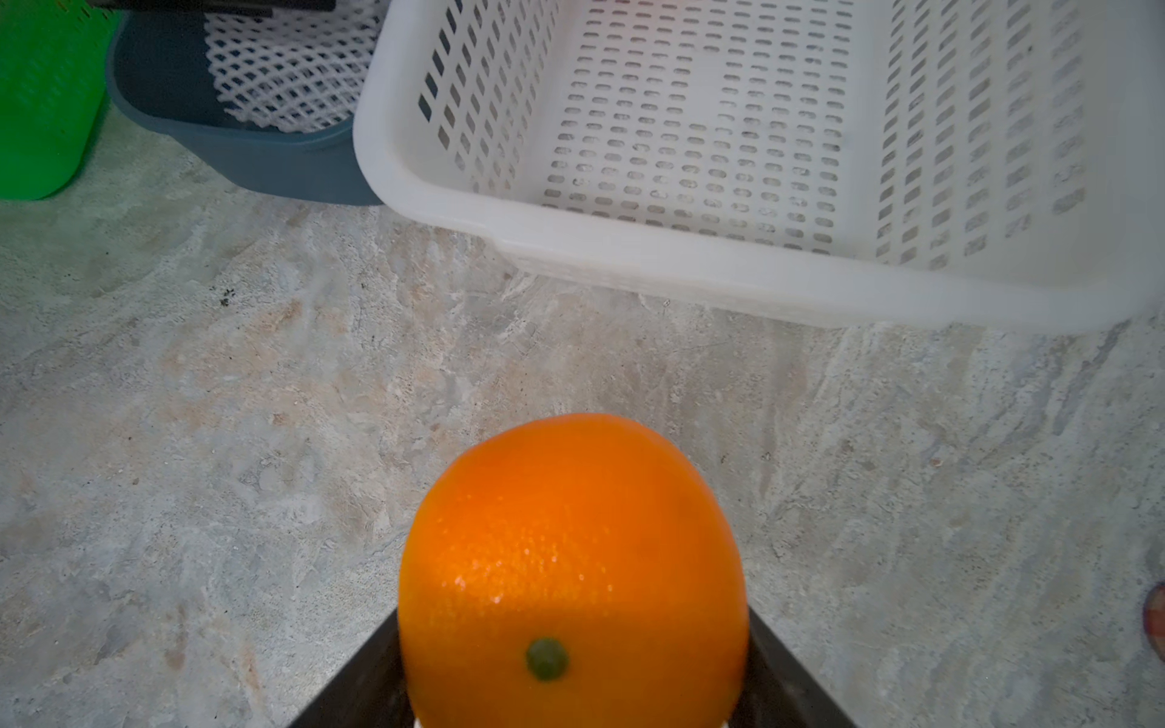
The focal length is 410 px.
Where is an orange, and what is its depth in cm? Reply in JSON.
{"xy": [572, 574], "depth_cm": 6.6}
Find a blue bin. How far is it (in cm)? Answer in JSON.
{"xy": [159, 82], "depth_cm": 22.7}
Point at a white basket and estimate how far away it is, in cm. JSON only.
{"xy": [940, 140], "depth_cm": 19.5}
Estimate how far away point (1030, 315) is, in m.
0.120
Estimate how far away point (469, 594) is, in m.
0.067
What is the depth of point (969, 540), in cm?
20.2
